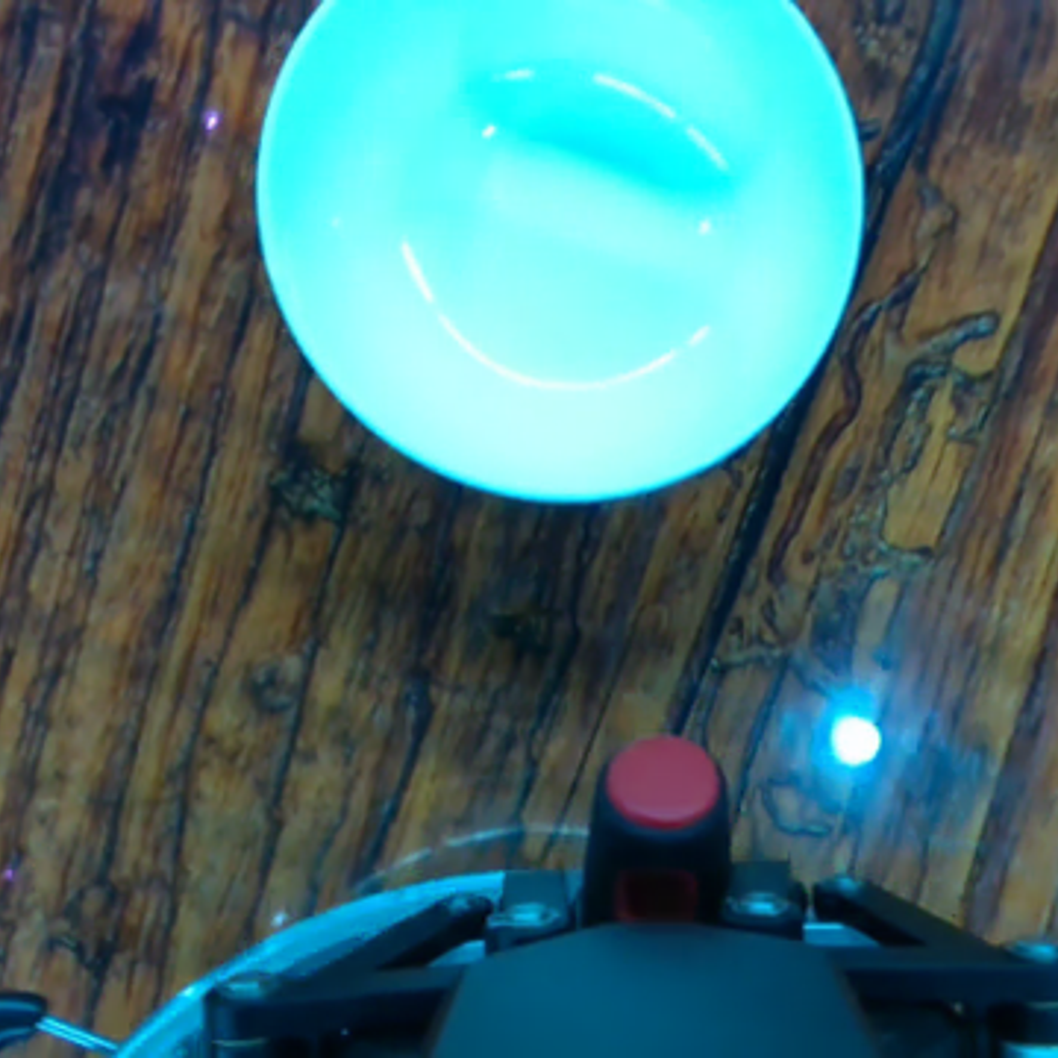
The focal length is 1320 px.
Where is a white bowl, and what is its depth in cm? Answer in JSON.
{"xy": [559, 174], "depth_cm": 40.3}
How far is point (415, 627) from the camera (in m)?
0.41
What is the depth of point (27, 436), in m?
0.40
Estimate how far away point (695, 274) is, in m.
0.41
